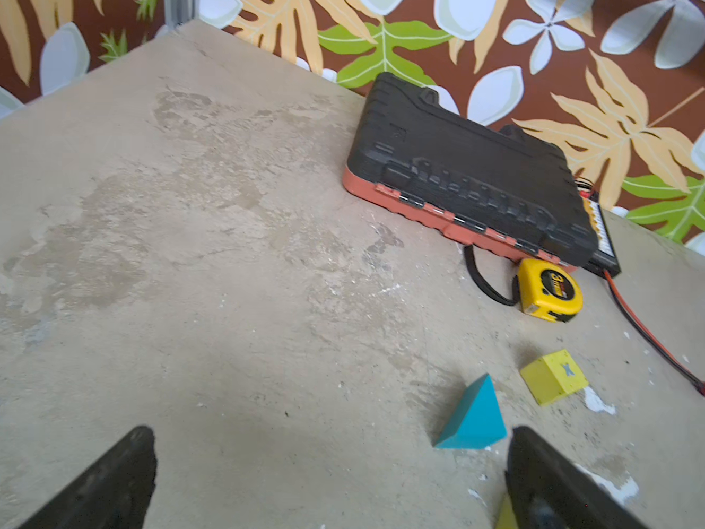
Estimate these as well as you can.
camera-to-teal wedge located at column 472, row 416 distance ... 24.3 centimetres
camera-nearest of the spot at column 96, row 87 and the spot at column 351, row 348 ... the spot at column 351, row 348
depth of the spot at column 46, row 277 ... 22.6 centimetres
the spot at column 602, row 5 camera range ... 43.0 centimetres
